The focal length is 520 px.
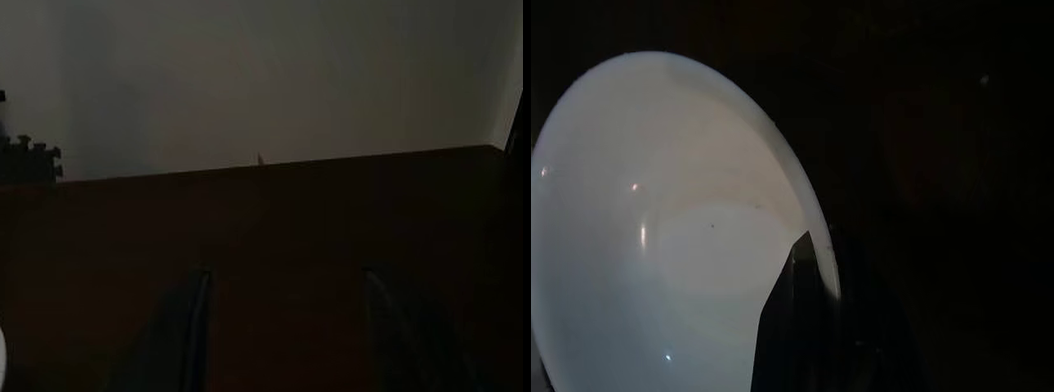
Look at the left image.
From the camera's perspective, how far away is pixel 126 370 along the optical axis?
0.07 meters

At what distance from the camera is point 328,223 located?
1.631 ft

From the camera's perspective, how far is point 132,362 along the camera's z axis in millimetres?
75

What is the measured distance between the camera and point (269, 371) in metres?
0.31

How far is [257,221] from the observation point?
1.623 feet

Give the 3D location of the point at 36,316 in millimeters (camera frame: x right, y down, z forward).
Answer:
(-156, 83, 347)

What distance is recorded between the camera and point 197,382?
75 mm

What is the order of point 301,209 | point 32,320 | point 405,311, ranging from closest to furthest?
point 405,311
point 32,320
point 301,209

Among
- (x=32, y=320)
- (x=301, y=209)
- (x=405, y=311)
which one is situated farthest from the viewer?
(x=301, y=209)

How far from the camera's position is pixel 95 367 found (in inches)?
12.08

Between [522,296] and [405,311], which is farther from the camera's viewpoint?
[522,296]

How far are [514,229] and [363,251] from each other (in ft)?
0.53

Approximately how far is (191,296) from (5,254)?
38.7 cm

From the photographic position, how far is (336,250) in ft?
1.49

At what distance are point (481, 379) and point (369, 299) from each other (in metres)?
0.03

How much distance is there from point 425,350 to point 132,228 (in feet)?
1.36

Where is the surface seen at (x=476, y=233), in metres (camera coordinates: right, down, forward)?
(0.201, 0.035, 0.496)

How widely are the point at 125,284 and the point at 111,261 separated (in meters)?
0.04

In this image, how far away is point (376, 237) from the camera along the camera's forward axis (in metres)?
0.48

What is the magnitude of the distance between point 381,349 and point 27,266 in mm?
374

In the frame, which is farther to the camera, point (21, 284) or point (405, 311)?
point (21, 284)

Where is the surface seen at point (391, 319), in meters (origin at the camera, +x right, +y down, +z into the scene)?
(0.023, 0.022, 0.092)
